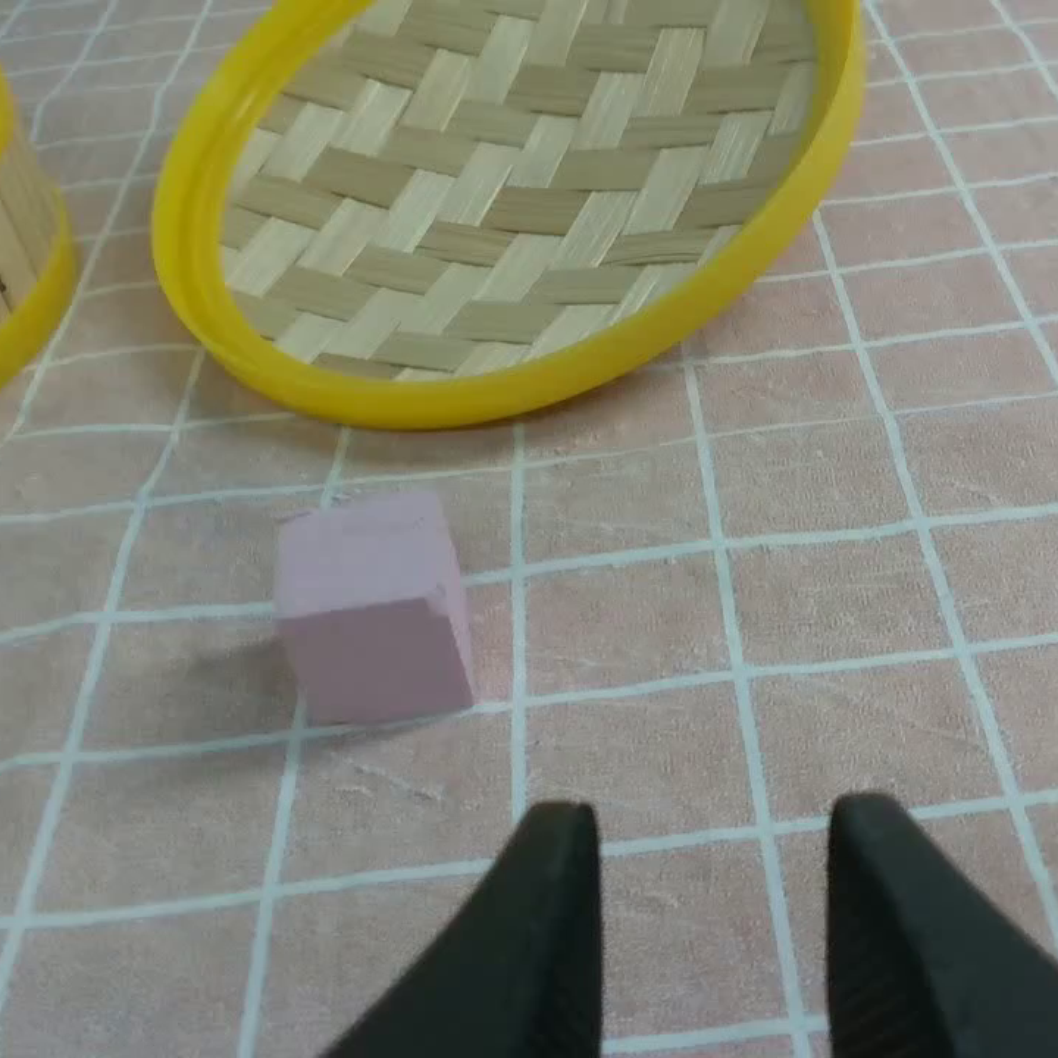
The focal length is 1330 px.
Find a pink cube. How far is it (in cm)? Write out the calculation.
Location: (372, 610)
Endpoints: (351, 501), (392, 721)
Apparent size = √((392 - 351)² + (721 - 501)²) = 224 px
True size ≈ 4.8 cm
Depth = focal length × true size / apparent size = 1330 × 4.8 / 224 = 28.5 cm
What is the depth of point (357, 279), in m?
0.412
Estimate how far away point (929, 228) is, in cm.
41.7
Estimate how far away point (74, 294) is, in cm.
43.8
